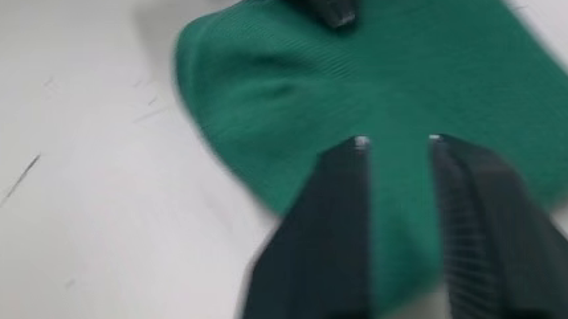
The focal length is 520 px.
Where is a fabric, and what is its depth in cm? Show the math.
Location: (440, 58)
Edge pixels: (264, 201), (507, 7)
Span in pixels = sqrt((507 - 264)^2 + (201 - 7)^2) = 311 px
Real span ≈ 9.6 cm
Distance = focal length * real span / span in pixels = 520 * 9.6 / 311 = 16.1 cm
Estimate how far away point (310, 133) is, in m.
0.14
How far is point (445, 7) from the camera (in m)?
0.17
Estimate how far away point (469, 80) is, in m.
0.15
